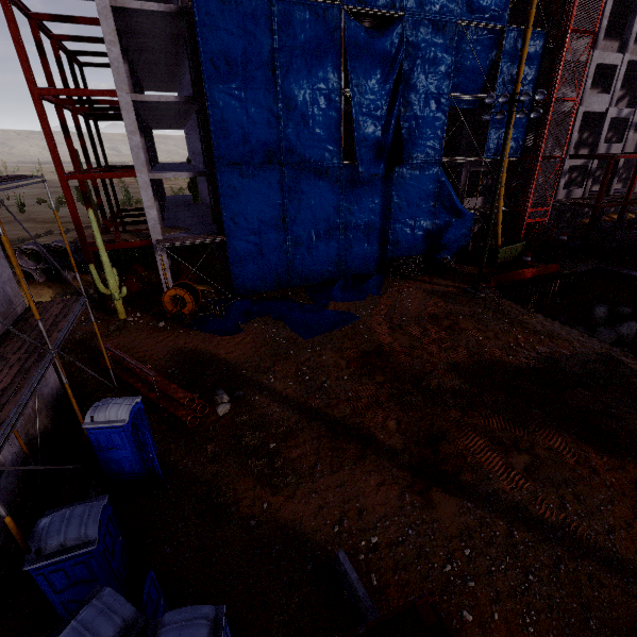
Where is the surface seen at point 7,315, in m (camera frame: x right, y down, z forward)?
(-9.43, -0.10, 10.45)

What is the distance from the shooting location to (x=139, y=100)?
18.7 meters

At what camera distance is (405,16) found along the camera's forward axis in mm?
19821

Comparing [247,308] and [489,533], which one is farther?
[247,308]

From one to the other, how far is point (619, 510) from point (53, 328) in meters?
16.5

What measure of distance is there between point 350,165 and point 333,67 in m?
5.39

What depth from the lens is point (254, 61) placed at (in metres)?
18.1

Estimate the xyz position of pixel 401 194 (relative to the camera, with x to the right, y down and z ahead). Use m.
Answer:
(6.03, -9.02, 24.50)

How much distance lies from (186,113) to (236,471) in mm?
25680

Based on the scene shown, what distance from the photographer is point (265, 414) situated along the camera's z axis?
12809 mm

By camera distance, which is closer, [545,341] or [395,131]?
[545,341]

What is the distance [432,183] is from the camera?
82.2 ft

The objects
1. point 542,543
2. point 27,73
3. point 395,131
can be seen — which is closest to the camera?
point 542,543

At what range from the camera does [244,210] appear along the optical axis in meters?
21.0

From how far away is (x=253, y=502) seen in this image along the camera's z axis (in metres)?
9.63

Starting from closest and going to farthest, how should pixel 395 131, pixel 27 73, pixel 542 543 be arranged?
pixel 542 543 < pixel 27 73 < pixel 395 131

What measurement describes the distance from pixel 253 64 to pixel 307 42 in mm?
3358

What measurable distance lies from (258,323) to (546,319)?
642 inches

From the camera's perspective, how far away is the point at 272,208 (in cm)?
2161

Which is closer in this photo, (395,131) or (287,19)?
(287,19)

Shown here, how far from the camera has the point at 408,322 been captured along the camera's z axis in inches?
752

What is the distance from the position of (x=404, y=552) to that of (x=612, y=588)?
4.46 metres

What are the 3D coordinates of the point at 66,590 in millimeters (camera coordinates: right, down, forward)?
(-4911, 5309, 6768)
